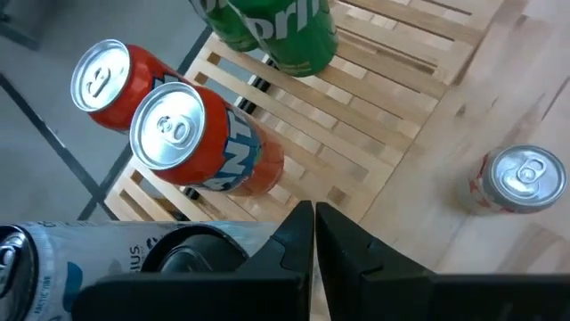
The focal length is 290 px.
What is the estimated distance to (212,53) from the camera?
0.329 m

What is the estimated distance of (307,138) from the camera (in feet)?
0.900

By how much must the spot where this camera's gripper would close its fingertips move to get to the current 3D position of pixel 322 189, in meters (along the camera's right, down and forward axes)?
(0.021, 0.004, 0.144)

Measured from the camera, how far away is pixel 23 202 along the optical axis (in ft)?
6.238

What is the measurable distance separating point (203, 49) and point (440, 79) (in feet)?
0.824

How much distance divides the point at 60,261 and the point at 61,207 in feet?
6.867

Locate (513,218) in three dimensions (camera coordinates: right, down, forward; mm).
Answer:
(271, 66, 342)

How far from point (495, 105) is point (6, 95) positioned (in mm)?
3065

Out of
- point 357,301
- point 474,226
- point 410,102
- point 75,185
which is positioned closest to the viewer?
point 357,301

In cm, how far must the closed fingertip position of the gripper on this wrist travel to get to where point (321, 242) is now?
2.0

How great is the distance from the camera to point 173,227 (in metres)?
0.232

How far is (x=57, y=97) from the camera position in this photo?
199.0cm

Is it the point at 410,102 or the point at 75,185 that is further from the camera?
the point at 75,185

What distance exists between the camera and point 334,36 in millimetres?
253

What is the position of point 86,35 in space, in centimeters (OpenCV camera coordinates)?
(-141.6, -90.1, 201.2)

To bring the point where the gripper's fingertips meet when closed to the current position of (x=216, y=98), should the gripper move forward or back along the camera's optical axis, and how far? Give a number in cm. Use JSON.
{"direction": "forward", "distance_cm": 6.5}

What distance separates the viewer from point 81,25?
6.736 ft

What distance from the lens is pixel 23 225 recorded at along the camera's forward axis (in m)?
0.146

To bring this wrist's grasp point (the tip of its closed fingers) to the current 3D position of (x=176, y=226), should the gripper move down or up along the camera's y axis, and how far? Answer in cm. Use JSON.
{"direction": "down", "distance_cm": 3.4}

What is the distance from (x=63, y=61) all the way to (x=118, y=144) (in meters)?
0.907

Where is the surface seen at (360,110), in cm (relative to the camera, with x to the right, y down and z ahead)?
(6.6, -4.8, 26.4)

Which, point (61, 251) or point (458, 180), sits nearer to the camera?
point (61, 251)

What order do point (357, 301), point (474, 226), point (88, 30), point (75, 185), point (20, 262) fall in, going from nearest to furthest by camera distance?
point (357, 301)
point (20, 262)
point (474, 226)
point (75, 185)
point (88, 30)

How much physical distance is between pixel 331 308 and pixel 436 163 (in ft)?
1.165

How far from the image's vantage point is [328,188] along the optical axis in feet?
0.829

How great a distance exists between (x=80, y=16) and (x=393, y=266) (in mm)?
2755

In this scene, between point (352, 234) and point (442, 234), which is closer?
point (352, 234)
